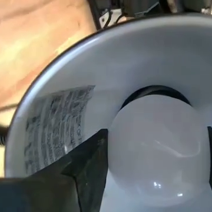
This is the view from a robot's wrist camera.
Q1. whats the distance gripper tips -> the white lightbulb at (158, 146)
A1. about 17mm

